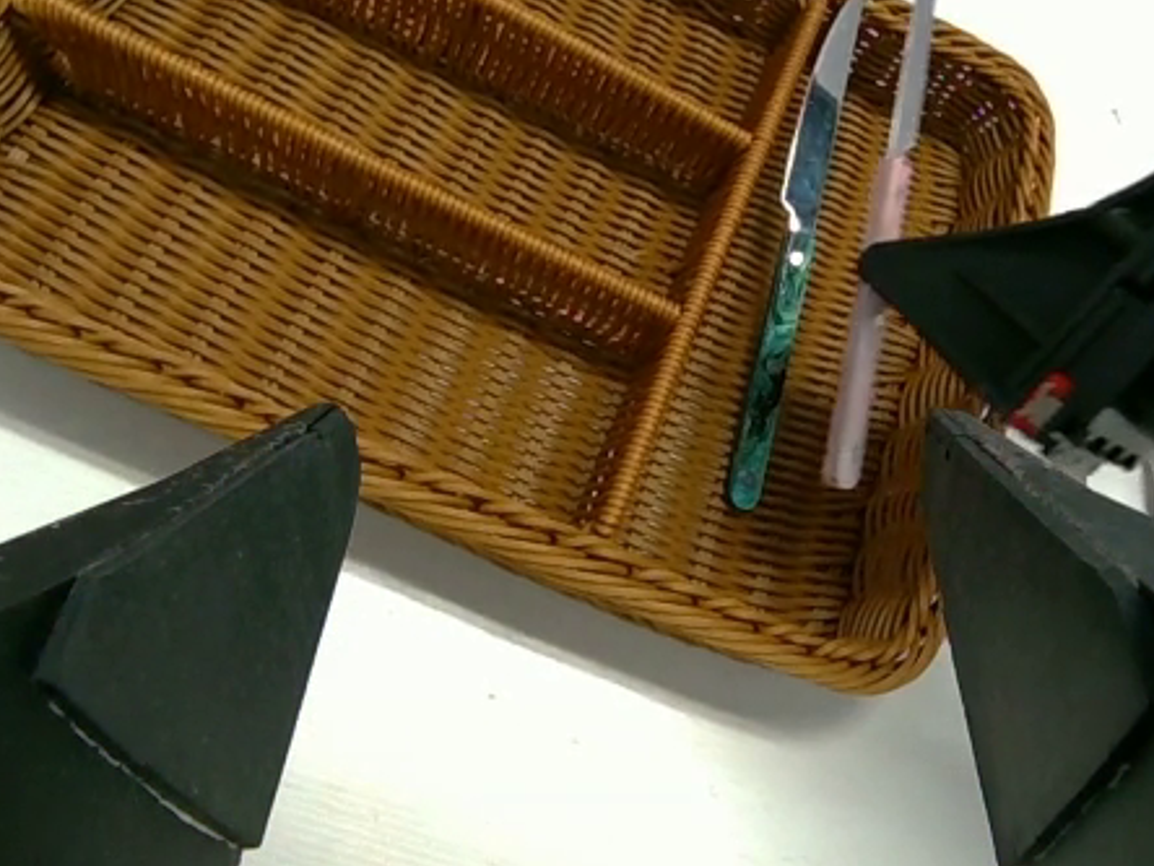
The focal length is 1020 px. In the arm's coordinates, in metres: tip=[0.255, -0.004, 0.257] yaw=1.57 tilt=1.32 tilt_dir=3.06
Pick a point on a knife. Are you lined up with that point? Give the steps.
Knife: pixel (814, 133)
Spot straight below the gripper: (435, 627)
Gap right in the picture ≈ 0.133 m
Gap up in the picture ≈ 0.203 m
Picture right, in the arm's axes = (cos(yaw), sin(yaw)) = (cos(1.57), sin(1.57)) = (0.001, 1.000)
Picture up, in the arm's axes = (-sin(yaw), cos(yaw)) = (-1.000, 0.001)
Move = gap right × picture right + gap up × picture up = 0.133 × (0.001, 1.000) + 0.203 × (-1.000, 0.001) = (-0.203, 0.133) m
Target = tip + move = (0.255, -0.004) + (-0.203, 0.133) = (0.052, 0.129) m
Length of the move = √((-0.203)² + 0.133²) = 0.243 m
Lined up (within 0.02 m)? 0.243 ≥ 0.02, so no
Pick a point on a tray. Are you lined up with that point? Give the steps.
Tray: pixel (365, 94)
Spot straight below the gripper: (435, 627)
Gap right in the picture ≈ -0.052 m
Gap up in the picture ≈ 0.208 m
Picture right, in the arm's axes = (cos(yaw), sin(yaw)) = (cos(1.57), sin(1.57)) = (0.001, 1.000)
Picture up, in the arm's axes = (-sin(yaw), cos(yaw)) = (-1.000, 0.001)
Move = gap right × picture right + gap up × picture up = -0.052 × (0.001, 1.000) + 0.208 × (-1.000, 0.001) = (-0.208, -0.052) m
Target = tip + move = (0.255, -0.004) + (-0.208, -0.052) = (0.047, -0.056) m
Length of the move = √((-0.208)² + (-0.052)²) = 0.214 m
Lined up (within 0.02 m)? 0.214 ≥ 0.02, so no
